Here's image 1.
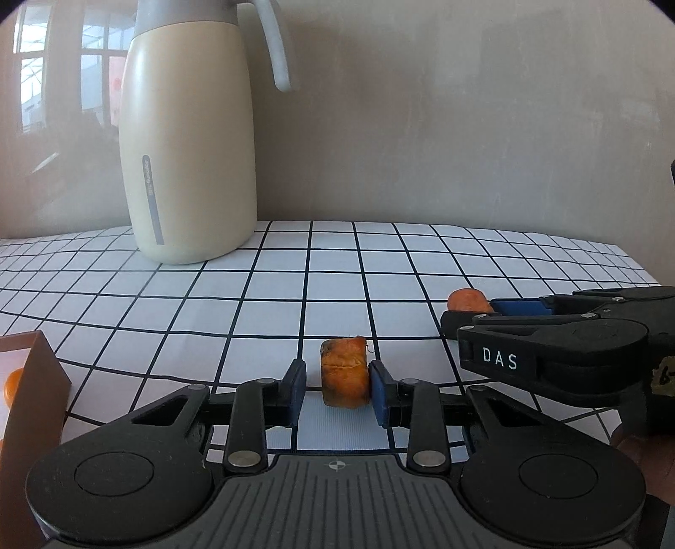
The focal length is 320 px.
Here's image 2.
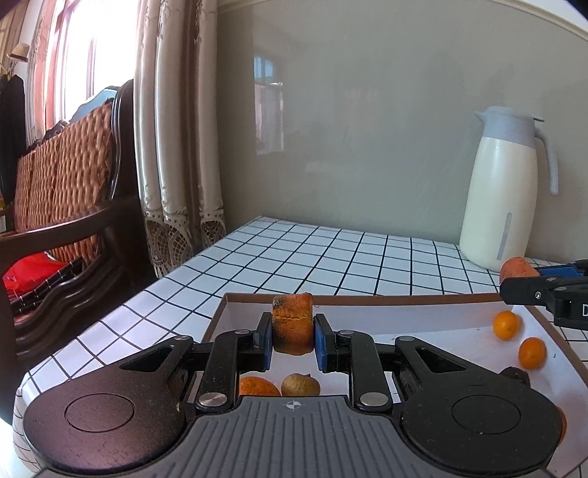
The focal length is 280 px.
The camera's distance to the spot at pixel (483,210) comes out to 14.4 inches.
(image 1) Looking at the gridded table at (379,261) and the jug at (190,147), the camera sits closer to the jug.
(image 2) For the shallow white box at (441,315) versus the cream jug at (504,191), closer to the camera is the shallow white box.
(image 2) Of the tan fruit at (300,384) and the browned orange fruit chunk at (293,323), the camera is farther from the tan fruit.
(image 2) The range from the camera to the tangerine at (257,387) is 6.8 inches.
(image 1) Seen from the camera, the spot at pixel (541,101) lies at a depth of 11.3 inches.
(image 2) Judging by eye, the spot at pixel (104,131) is 22.2 inches from the camera.
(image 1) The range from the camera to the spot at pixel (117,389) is 6.0 inches.
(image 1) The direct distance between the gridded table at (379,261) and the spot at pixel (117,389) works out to 9.4 inches.
